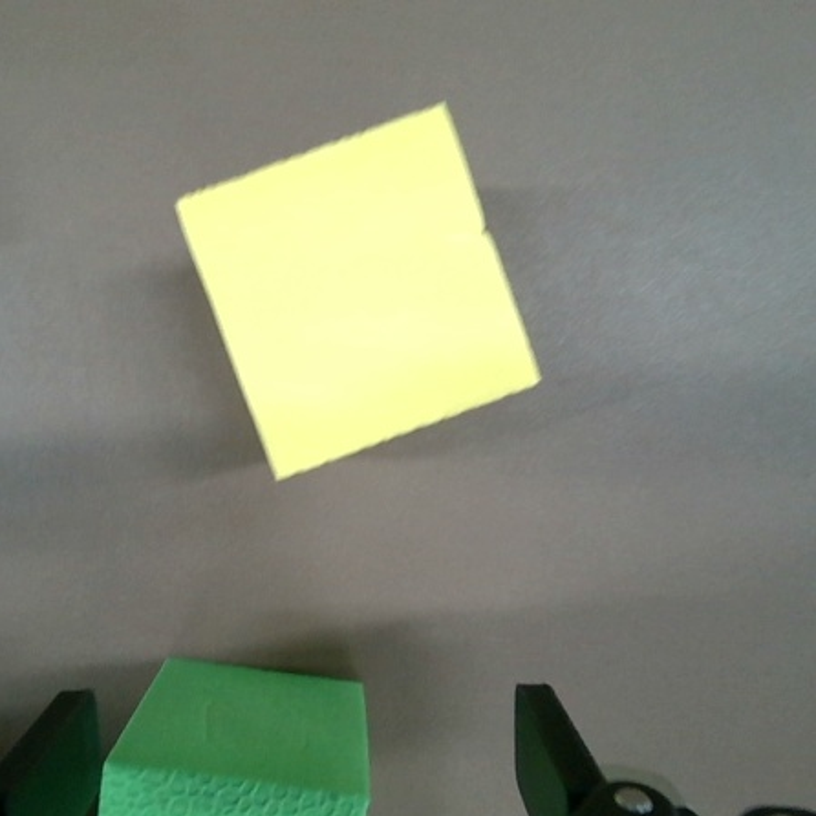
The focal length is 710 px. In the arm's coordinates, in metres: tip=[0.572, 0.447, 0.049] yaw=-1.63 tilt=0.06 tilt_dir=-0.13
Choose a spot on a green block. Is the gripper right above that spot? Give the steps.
Green block: at (236, 769)
Going straight down, the gripper lands at: (315, 632)
Error right in the image ~ -0.016 m
Error up in the image ~ -0.014 m
Image right, in the arm's axes = (cos(yaw), sin(yaw)) = (cos(-1.63), sin(-1.63)) = (-0.059, -0.998)
Image up, in the arm's axes = (-sin(yaw), cos(yaw)) = (0.998, -0.059)
Move = error right * image right + error up * image up = -0.016 * (-0.059, -0.998) + (-0.014) * (0.998, -0.059) = (-0.013, 0.017) m
New position = tip + move = (0.572, 0.447) + (-0.013, 0.017) = (0.559, 0.464) m
Distance to move = sqrt((-0.013)**2 + 0.017**2) = 0.021 m
Lined up (within 0.02 m)? 0.021 >= 0.02, so no
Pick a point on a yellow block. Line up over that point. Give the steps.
Yellow block: at (352, 269)
Going straight down, the gripper lands at: (315, 632)
Error right in the image ~ 0.011 m
Error up in the image ~ 0.096 m
Image right, in the arm's axes = (cos(yaw), sin(yaw)) = (cos(-1.63), sin(-1.63)) = (-0.059, -0.998)
Image up, in the arm's axes = (-sin(yaw), cos(yaw)) = (0.998, -0.059)
Move = error right * image right + error up * image up = 0.011 * (-0.059, -0.998) + 0.096 * (0.998, -0.059) = (0.095, -0.017) m
New position = tip + move = (0.572, 0.447) + (0.095, -0.017) = (0.667, 0.430) m
Distance to move = sqrt(0.095**2 + (-0.017)**2) = 0.097 m
Lined up before moving (within 0.02 m)? 0.097 >= 0.02, so no
